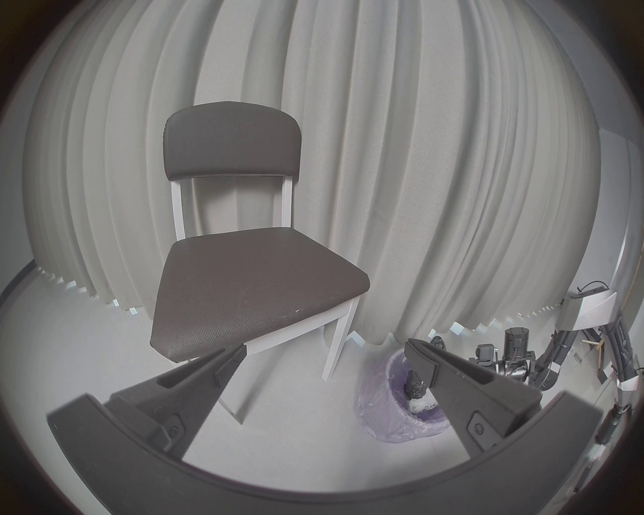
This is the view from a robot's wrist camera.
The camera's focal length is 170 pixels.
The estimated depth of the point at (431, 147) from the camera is 38.0 centimetres.
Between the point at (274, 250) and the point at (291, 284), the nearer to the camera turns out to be the point at (291, 284).
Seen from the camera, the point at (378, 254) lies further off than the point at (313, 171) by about 10.2 centimetres.
